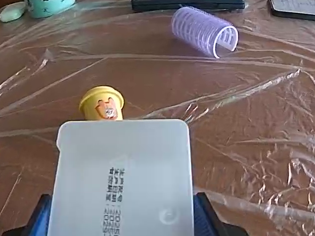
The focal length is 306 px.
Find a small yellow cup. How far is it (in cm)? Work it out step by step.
Pixel: (103, 103)
Opposite edges: (79, 103), (124, 103)
Size in the image = 124 − 79 = 45 px
True size ≈ 3.7 cm
Depth = focal length × true size ÷ size in the image = 306 × 3.7 ÷ 45 = 25.2 cm
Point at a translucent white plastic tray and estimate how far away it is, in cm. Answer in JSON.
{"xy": [122, 222], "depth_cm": 10.1}
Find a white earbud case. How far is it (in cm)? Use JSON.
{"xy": [11, 13], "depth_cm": 48.6}
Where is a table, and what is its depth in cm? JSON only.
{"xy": [313, 118], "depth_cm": 22.0}
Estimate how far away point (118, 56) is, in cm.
33.4
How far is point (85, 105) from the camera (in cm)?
24.3
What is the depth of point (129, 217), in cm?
10.1
